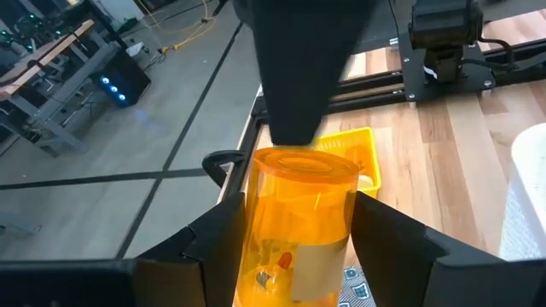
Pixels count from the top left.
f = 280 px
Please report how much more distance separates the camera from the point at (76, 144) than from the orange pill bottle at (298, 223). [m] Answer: 2.90 m.
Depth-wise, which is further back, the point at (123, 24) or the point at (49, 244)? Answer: The point at (123, 24).
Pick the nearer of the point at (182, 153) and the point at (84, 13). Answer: The point at (182, 153).
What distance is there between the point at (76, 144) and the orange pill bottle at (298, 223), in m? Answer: 3.62 m.
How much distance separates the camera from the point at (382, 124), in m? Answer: 0.49 m.
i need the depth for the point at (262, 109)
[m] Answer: 0.63 m.
